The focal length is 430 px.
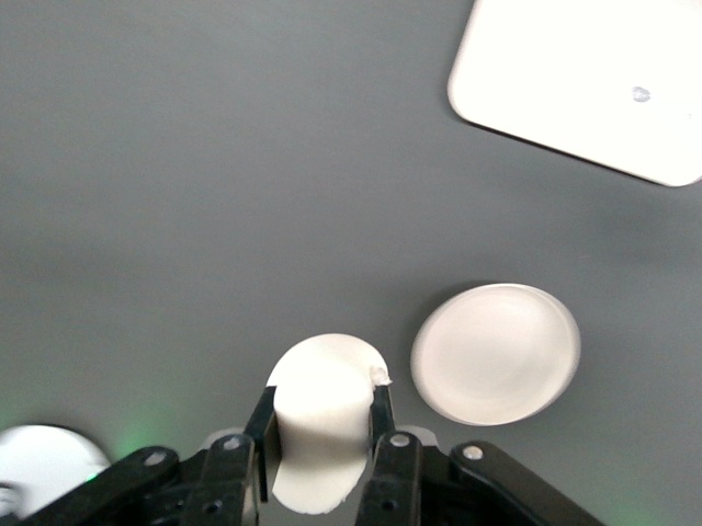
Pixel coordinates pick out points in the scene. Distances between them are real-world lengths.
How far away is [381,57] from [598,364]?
0.47 m

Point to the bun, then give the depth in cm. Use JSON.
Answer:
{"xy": [320, 411], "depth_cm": 14.1}

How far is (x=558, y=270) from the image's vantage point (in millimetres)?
514

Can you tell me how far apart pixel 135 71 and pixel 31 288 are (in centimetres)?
29.3

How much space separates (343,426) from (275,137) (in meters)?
0.39

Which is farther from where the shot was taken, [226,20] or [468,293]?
[468,293]

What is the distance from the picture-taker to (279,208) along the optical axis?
0.49 m

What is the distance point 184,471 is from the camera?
0.374ft

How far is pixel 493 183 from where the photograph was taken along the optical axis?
1.579 feet

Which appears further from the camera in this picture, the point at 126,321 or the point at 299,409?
the point at 126,321

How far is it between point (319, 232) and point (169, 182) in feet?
0.58

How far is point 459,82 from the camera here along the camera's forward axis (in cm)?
44.4

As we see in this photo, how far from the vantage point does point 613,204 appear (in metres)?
0.49

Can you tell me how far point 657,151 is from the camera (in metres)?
0.47

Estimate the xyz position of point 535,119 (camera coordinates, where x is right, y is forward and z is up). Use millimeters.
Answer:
(195, 455, 159)

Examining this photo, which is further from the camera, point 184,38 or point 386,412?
point 184,38

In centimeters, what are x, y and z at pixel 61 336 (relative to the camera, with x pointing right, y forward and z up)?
(-37.1, 53.4, -8.8)

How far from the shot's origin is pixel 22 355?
54.1 cm
